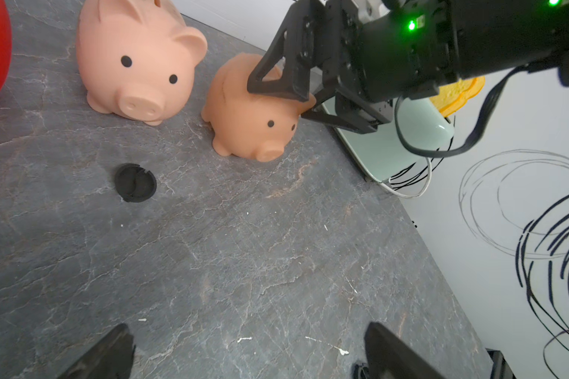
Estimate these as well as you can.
what's the in-plane offset to the pig at <139, 52> from the tool tip's line
Left 8.3 cm / up 8.8 cm.
how far till the fingertips are even with the pig at <139, 52>
15.3 cm.
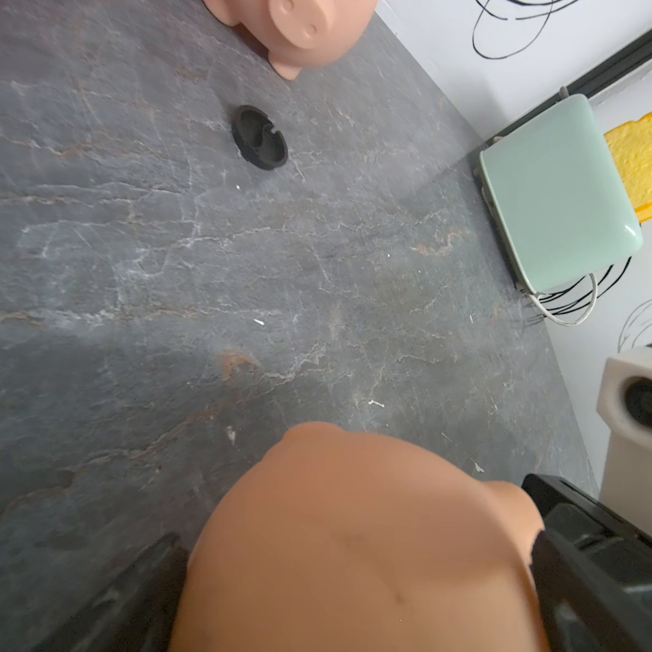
what's the in-plane offset to the peach-tan piggy bank at <307, 33> from the tool tip's line
Left 2.8 cm / up 13.6 cm.
how far till the fingertips are even with the peach-tan piggy bank at <307, 33>
19.5 cm.
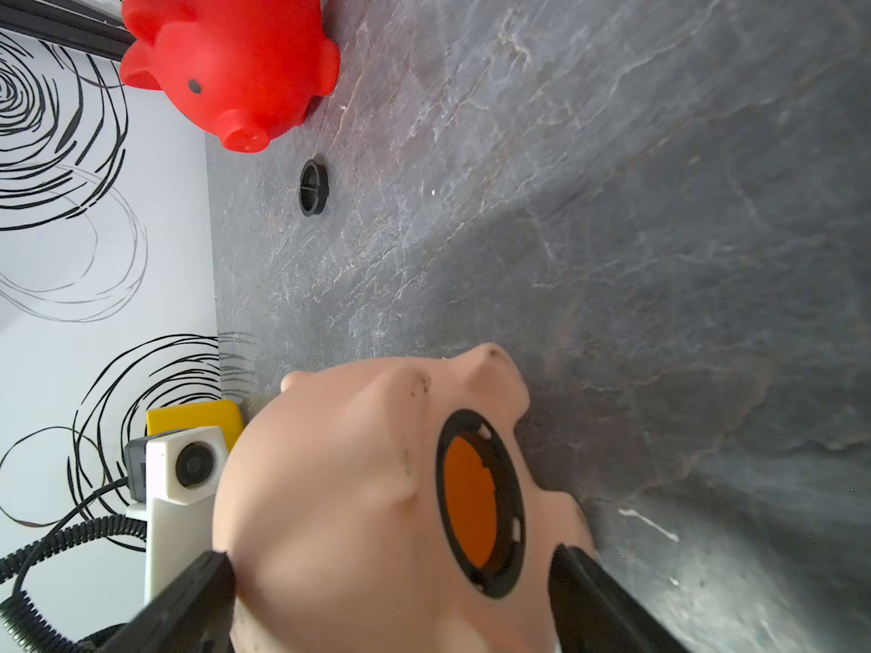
what's the in-plane offset to the red piggy bank from the tool tip's line
Left 8.7 cm / up 12.3 cm.
how far till the fingertips are even with the red piggy bank
18.4 cm.
